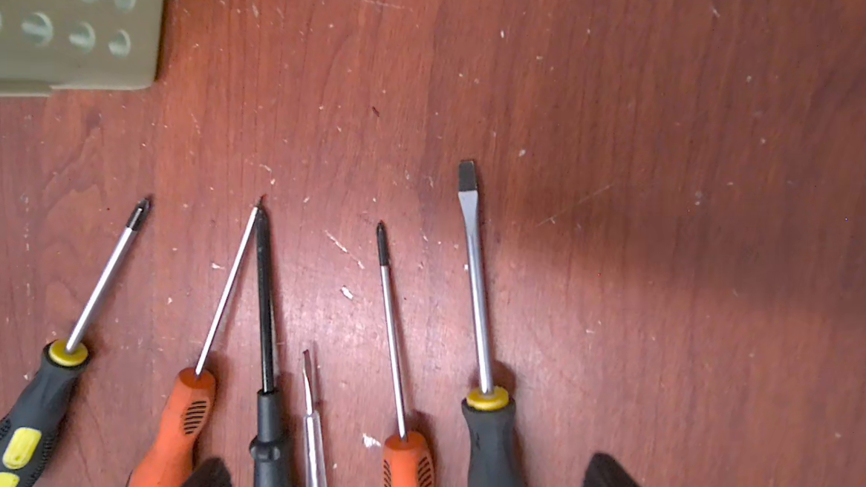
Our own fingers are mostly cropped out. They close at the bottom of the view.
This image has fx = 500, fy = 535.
Seen from the wrist camera, the orange screwdriver at column 164, row 468 is offset from the fingertips by 96 millimetres to the left.
Looking down the gripper's axis, the fingertips are behind the orange screwdriver at column 164, row 468 by 74 millimetres.
